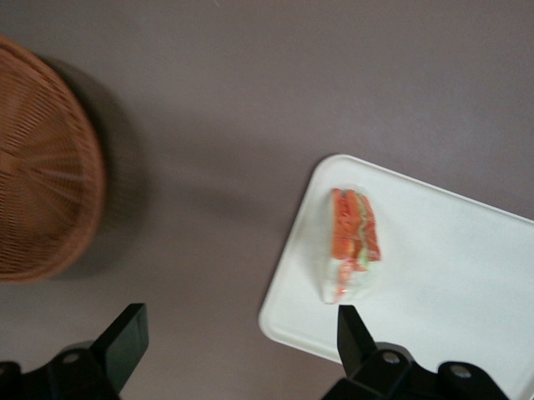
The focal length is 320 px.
### How far ahead of the fingertips is the tray at (x=466, y=275), measured along the gripper's pointing direction?
225 millimeters

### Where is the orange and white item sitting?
It is on the white tray.

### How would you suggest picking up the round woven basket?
Grip it gently by the rim.

### How should I move, left or right, to get my gripper in line with the tray at (x=466, y=275)?
Right

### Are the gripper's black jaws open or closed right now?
They are open.

